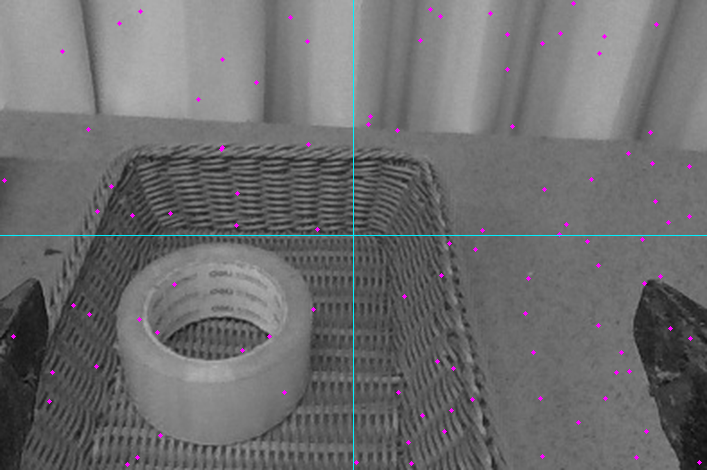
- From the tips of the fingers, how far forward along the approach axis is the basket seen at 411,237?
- 31.5 cm
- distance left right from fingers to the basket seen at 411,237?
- 8.9 cm to the right
